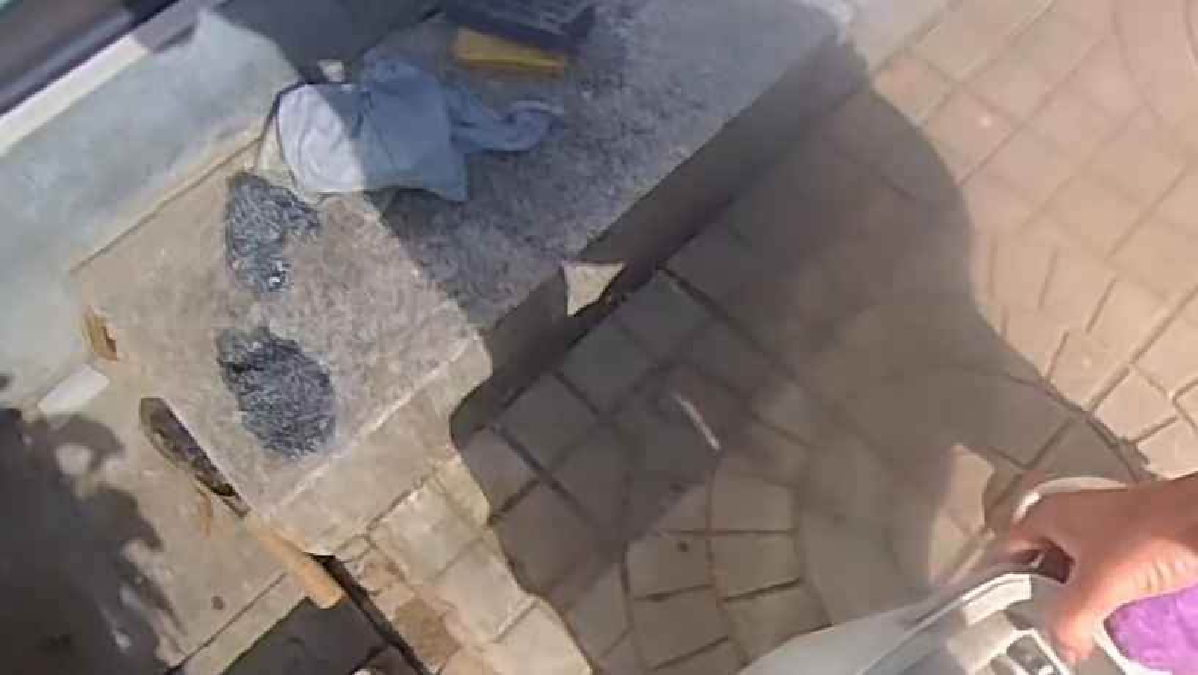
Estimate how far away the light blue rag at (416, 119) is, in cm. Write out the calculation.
Opposite edges: (275, 117), (550, 126)
Real size ≈ 23.7 cm
Apparent size = √((550 - 275)² + (126 - 117)²) = 275 px
Focal length ≈ 940 px
Depth = focal length × real size / apparent size = 940 × 23.7 / 275 = 81.0 cm
